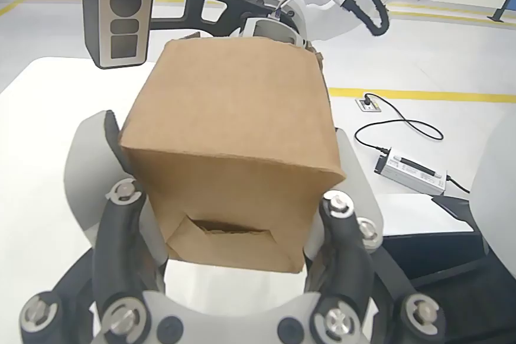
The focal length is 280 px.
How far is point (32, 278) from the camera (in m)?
0.29
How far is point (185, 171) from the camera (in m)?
0.10
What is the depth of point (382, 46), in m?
2.30
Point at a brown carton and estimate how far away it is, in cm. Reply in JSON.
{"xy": [227, 139], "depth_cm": 9.7}
